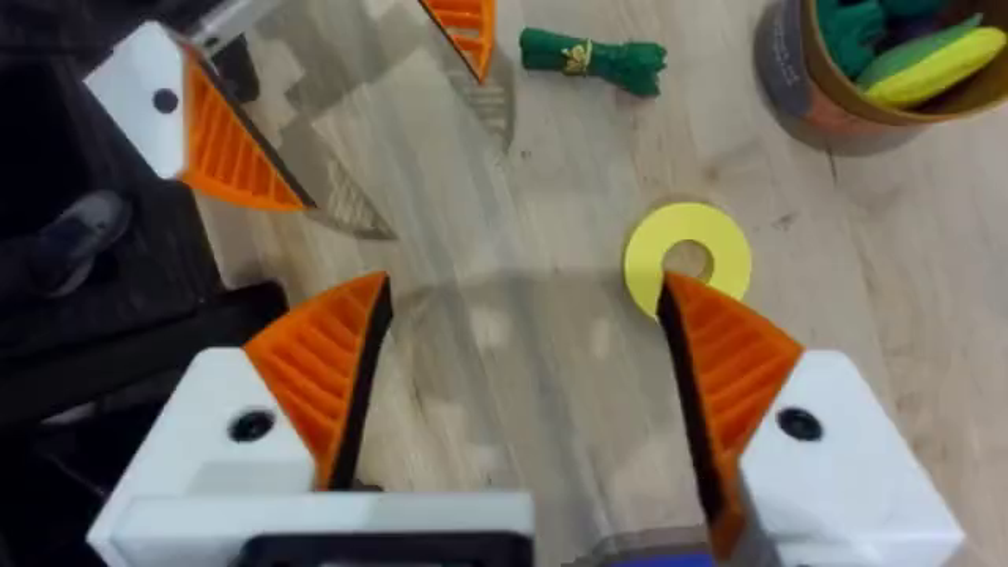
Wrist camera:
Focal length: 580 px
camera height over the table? about 42.0 centimeters
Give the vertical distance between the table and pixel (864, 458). about 33.4 centimeters
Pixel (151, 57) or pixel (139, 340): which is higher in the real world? pixel (151, 57)
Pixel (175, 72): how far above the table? about 17.8 centimeters
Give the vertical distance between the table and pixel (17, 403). about 20.1 centimeters
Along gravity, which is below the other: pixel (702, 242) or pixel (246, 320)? pixel (702, 242)
